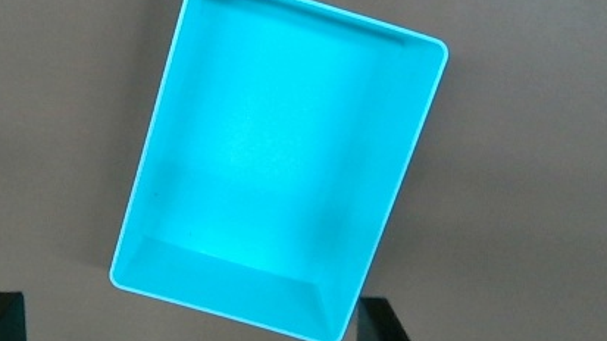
What is the projected distance from the fingertips to the turquoise bin at (406, 150) along the approach direction?
[A] 19.6 cm
[B] 35.6 cm
[C] 64.5 cm
B
The turquoise bin at (406, 150) is on the left or the right of the end effector?
[A] right
[B] left
A
